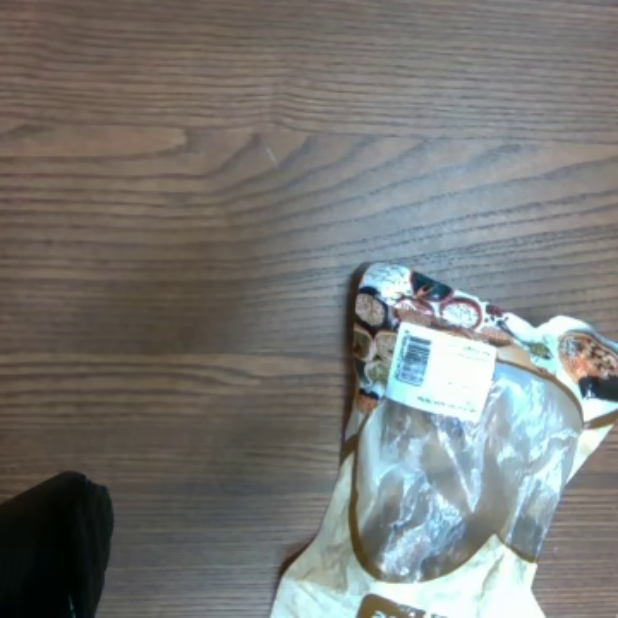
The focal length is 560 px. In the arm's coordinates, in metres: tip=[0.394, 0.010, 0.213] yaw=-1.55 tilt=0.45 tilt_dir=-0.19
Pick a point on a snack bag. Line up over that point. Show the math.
Snack bag: at (493, 395)
Spot straight below the gripper: (327, 365)
Error right in the image: about 0.080 m
Error up in the image: about -0.009 m
Image right, in the arm's axes = (cos(yaw), sin(yaw)) = (cos(-1.55), sin(-1.55)) = (0.021, -1.000)
Image up, in the arm's axes = (-sin(yaw), cos(yaw)) = (1.000, 0.021)
Move = error right * image right + error up * image up = 0.080 * (0.021, -1.000) + (-0.009) * (1.000, 0.021) = (-0.007, -0.080) m
Goal = tip + move = (0.394, 0.010) + (-0.007, -0.080) = (0.387, -0.070) m
Length of the move = sqrt((-0.007)^2 + (-0.080)^2) = 0.080 m
Lined up before moving (within 0.02 m)? 0.080 >= 0.02, so no
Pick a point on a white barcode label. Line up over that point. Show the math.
White barcode label: at (443, 363)
Spot straight below the gripper: (327, 365)
Error right in the image: about 0.055 m
Error up in the image: about 0.007 m
Image right, in the arm's axes = (cos(yaw), sin(yaw)) = (cos(-1.55), sin(-1.55)) = (0.021, -1.000)
Image up, in the arm's axes = (-sin(yaw), cos(yaw)) = (1.000, 0.021)
Move = error right * image right + error up * image up = 0.055 * (0.021, -1.000) + 0.007 * (1.000, 0.021) = (0.008, -0.055) m
Goal = tip + move = (0.394, 0.010) + (0.008, -0.055) = (0.402, -0.045) m
Length of the move = sqrt(0.008^2 + (-0.055)^2) = 0.056 m
Lined up before moving (within 0.02 m)? 0.056 >= 0.02, so no
